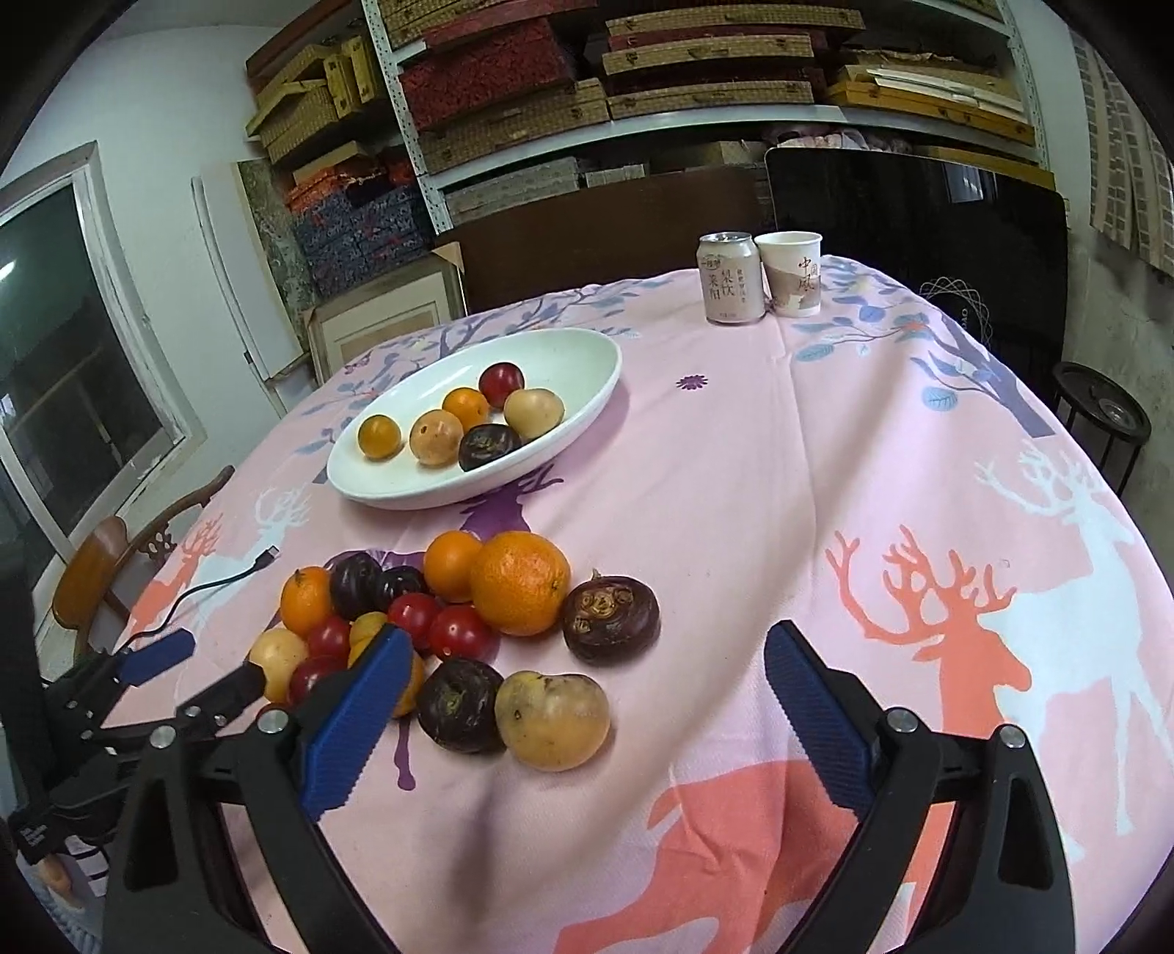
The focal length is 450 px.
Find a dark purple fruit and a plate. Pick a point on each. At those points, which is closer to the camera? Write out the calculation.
Dark purple fruit: at (486, 442), depth ≈ 29.1 cm
Plate: at (577, 362), depth ≈ 38.5 cm
Compare the depths: 29.1 < 38.5
Closer: dark purple fruit
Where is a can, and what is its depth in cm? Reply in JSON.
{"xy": [727, 256], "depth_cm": 37.3}
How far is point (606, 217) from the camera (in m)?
1.00
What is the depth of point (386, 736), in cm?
17.6
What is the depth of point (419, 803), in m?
0.15
